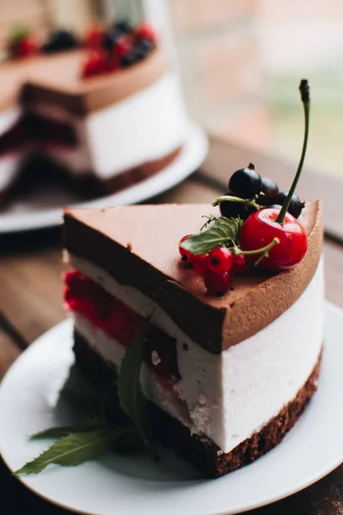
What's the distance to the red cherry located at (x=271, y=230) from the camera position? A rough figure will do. 31 centimetres
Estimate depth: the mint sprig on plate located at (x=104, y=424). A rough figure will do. 36 centimetres
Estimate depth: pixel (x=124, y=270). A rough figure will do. 36 centimetres
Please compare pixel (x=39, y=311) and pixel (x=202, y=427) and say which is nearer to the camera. pixel (x=202, y=427)
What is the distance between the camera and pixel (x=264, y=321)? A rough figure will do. 32 centimetres
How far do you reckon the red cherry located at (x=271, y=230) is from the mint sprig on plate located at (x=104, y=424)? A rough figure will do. 10 centimetres
